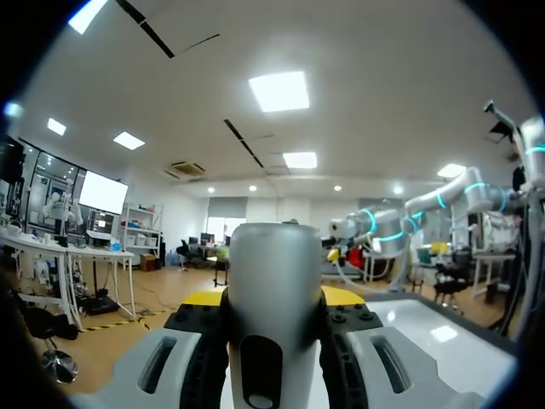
1. Length of the straight line joining the probe located at (274, 282) and pixel (356, 166)?
13.1 ft.
2. Tell me the distance between the camera and pixel (285, 167).
12.8 ft.
3. For the log: distance between pixel (169, 193) and pixel (296, 71)?
16.5 ft.
4. What is the true 3D distance from pixel (386, 112) to pixel (314, 81)?
3.6 ft.
5. How far is pixel (386, 112) from me, looking through this camera?
6.0 ft.
